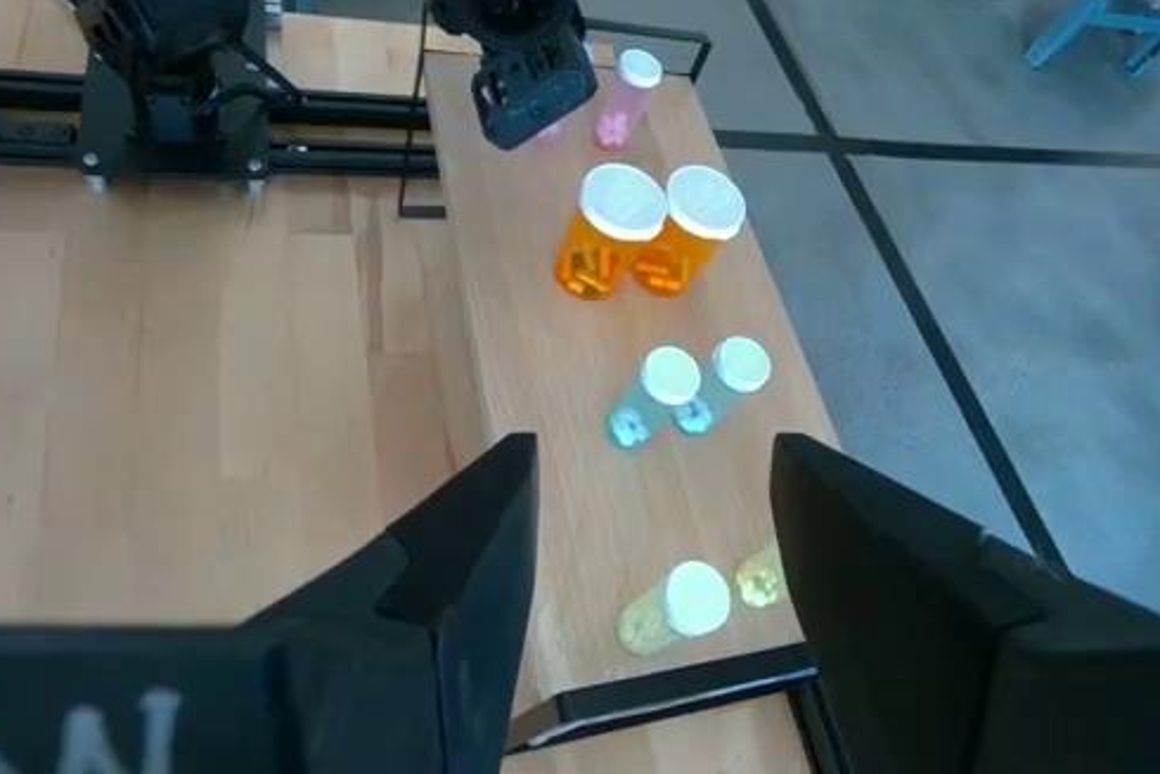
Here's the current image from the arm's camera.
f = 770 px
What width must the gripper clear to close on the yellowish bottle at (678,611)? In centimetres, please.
approx. 2.2 cm
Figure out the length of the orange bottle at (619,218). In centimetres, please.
approx. 7.6 cm
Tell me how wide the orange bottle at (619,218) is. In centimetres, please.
approx. 3.8 cm
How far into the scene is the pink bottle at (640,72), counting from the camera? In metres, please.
approx. 0.463 m
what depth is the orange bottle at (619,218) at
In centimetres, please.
approx. 38.6 cm
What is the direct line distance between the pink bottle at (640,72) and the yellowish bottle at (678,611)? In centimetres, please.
approx. 31.8 cm
